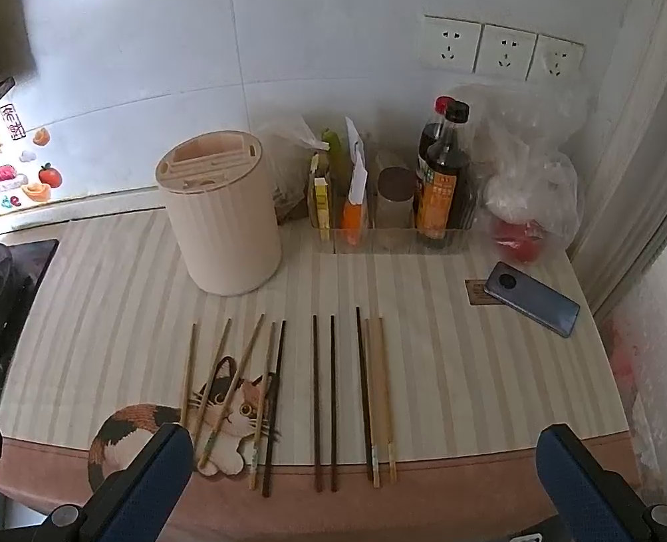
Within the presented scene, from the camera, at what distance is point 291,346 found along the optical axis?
21.28 inches

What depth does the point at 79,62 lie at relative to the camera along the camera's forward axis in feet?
1.624

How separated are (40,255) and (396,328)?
0.702m

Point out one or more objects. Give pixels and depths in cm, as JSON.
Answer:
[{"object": "chopsticks", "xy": [334, 401], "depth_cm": 48.8}, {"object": "holder", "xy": [221, 220], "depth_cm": 48.3}]

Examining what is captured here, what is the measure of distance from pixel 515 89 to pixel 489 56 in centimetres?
7.4

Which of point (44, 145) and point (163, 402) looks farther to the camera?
point (44, 145)

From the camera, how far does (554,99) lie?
0.549m

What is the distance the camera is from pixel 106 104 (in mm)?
564

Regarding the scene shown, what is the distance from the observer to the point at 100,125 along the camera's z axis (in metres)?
0.592

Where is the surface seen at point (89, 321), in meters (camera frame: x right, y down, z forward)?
(-0.395, 0.071, 0.573)

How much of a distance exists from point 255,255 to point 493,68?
44.5 cm

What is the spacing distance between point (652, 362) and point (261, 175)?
0.681 m

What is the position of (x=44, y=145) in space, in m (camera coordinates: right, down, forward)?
(-0.541, -0.246, 0.602)

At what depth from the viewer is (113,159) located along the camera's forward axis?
25.68 inches

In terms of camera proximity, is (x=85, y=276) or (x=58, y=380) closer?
(x=58, y=380)

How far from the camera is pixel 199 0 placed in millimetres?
451

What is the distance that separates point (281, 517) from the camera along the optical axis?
39.8 cm
